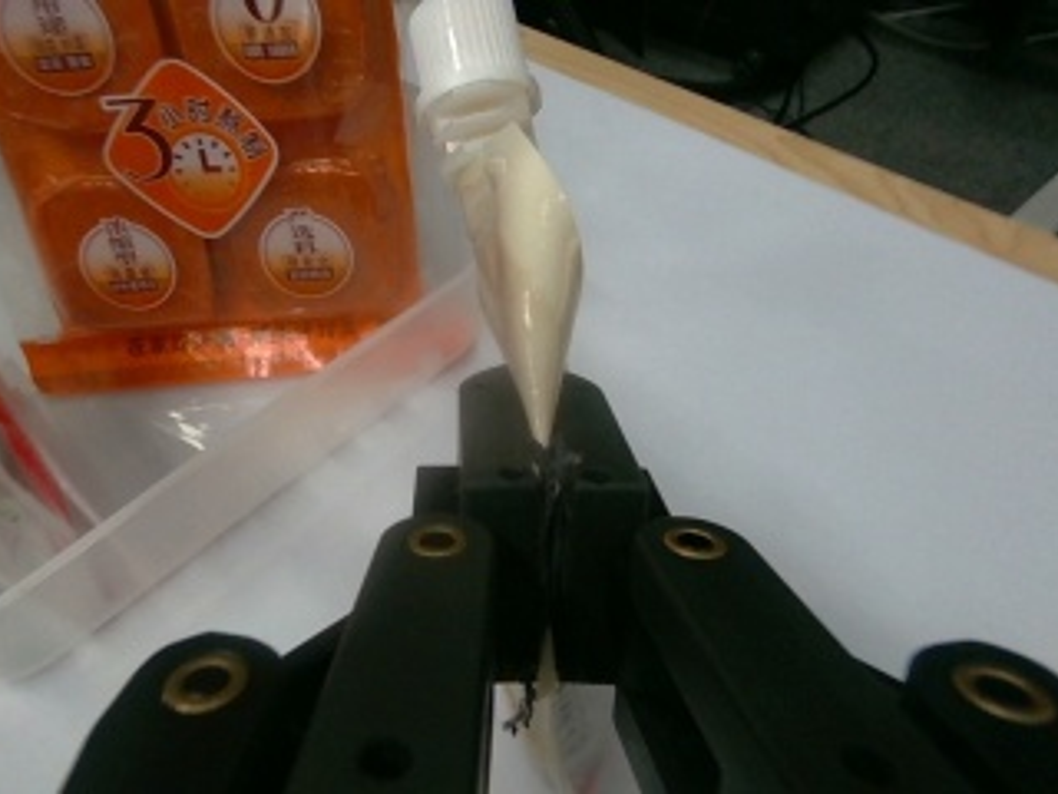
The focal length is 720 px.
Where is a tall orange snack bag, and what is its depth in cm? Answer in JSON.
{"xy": [196, 117], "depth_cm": 24.2}
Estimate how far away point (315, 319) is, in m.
0.289
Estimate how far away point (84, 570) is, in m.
0.209
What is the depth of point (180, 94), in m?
0.238
